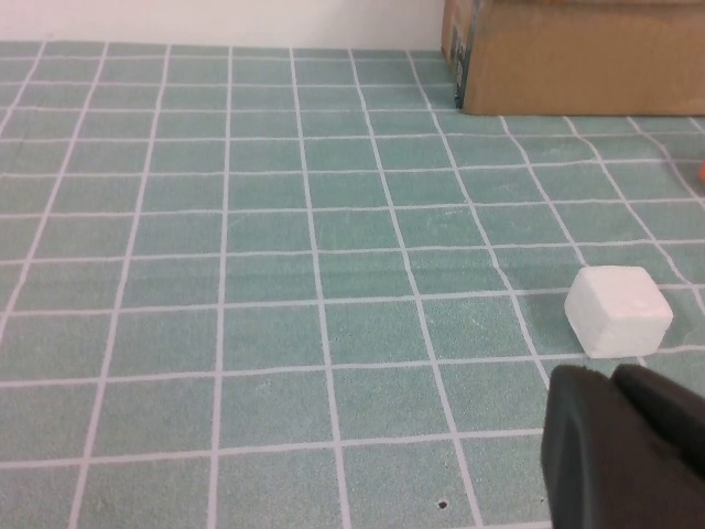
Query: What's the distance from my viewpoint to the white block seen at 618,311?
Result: 29.1 centimetres.
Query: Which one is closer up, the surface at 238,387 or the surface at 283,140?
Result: The surface at 238,387.
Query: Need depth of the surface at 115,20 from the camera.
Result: 51.9 centimetres.
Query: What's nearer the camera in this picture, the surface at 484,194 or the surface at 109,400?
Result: The surface at 109,400.
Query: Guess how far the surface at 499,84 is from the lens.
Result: 45.0 centimetres.
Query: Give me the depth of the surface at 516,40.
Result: 43.1 centimetres.
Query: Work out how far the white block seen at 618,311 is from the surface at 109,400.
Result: 21.9 centimetres.
